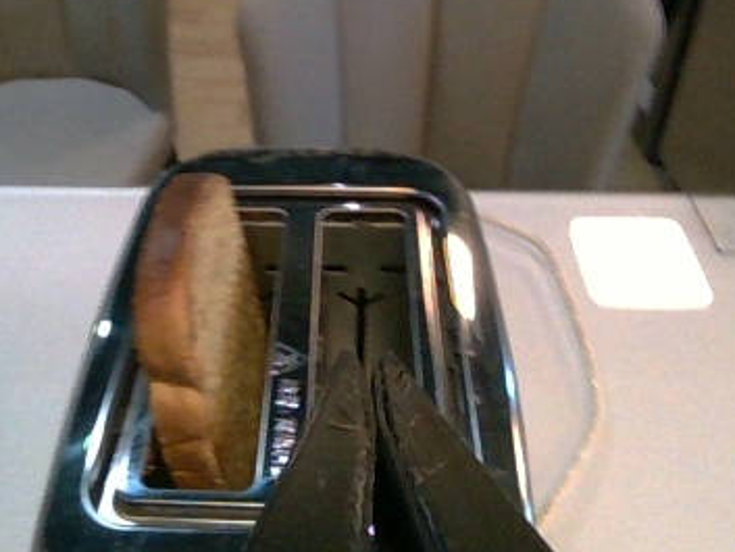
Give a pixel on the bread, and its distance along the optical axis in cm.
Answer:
(205, 336), 27.8 cm

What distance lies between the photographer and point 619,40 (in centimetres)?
97.0

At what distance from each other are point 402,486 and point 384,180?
0.992 feet

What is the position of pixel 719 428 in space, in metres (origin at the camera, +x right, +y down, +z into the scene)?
(0.215, 0.092, 0.537)

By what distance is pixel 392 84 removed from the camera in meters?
1.08

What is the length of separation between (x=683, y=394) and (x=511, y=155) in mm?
612

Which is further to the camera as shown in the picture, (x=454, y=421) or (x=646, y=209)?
(x=646, y=209)

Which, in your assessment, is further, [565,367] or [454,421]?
[565,367]

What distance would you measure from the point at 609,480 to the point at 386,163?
0.24 meters

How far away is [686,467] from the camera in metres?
0.51

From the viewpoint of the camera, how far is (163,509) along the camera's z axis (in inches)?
9.83

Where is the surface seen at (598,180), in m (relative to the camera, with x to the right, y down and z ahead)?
(0.286, -0.121, 1.052)

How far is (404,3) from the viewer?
1.02m

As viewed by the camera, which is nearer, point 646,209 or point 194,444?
point 194,444

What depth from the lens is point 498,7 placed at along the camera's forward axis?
1.02 metres

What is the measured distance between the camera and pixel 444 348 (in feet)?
1.01

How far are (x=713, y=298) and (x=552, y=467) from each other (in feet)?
0.69

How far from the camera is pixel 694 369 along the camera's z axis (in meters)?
0.57
